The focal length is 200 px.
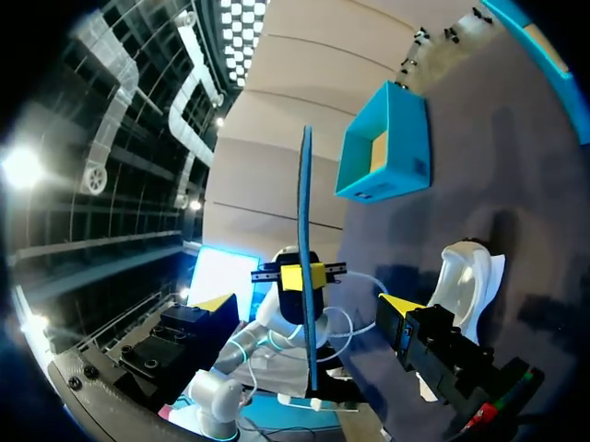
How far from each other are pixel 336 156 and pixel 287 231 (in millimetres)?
920

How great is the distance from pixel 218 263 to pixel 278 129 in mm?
1477

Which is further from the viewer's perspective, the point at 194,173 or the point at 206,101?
the point at 194,173

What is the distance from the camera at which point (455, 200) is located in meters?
0.320

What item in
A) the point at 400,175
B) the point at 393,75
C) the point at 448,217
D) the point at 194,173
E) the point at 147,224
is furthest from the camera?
the point at 194,173

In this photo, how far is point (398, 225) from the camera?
52.4 centimetres

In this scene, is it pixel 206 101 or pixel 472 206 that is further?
pixel 206 101

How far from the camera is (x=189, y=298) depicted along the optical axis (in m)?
1.539

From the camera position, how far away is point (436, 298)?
0.238 metres

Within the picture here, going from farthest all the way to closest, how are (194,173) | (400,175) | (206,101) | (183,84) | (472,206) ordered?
(194,173)
(206,101)
(183,84)
(400,175)
(472,206)

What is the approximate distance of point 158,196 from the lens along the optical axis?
422.2 centimetres

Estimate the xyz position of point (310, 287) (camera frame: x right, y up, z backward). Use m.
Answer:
(0.002, -0.047, -0.145)

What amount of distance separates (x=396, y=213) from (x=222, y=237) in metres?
1.829

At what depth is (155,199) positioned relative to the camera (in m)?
4.132

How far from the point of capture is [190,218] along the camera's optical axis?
227.53 inches

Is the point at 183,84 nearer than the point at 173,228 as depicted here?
Yes

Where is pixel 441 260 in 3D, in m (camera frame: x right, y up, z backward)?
(0.282, -0.071, -0.338)

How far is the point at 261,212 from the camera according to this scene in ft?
6.265

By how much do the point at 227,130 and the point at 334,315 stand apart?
1847mm

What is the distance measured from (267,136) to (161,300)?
622.0 cm

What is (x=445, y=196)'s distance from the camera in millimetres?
352

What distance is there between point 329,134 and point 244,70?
4743 millimetres

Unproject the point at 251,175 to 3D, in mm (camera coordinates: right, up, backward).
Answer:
(-554, 500, -1797)
